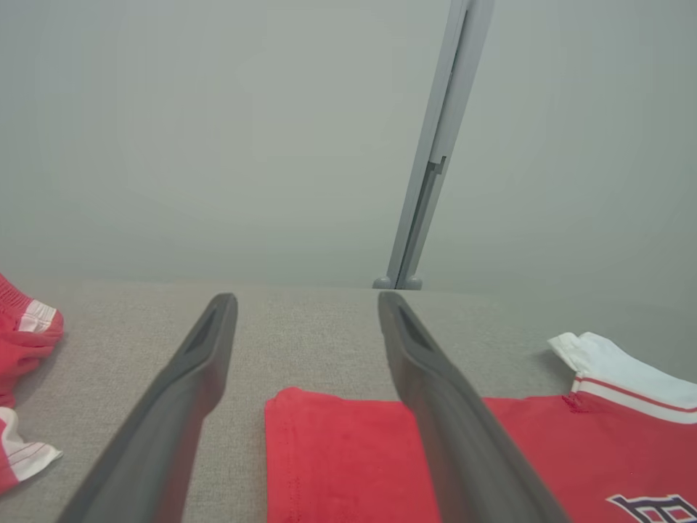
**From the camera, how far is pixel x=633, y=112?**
approximately 73.3cm

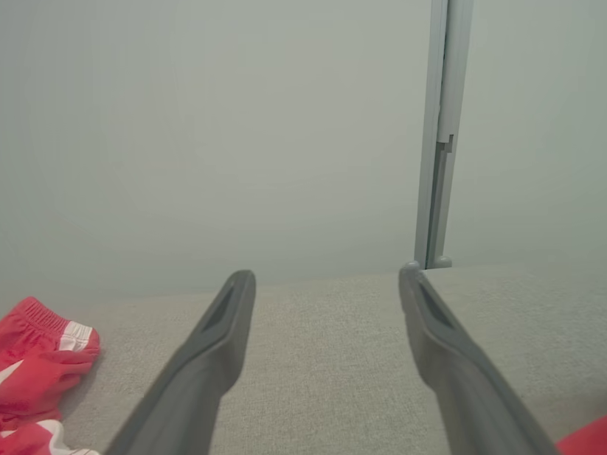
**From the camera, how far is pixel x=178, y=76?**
approximately 60.2cm

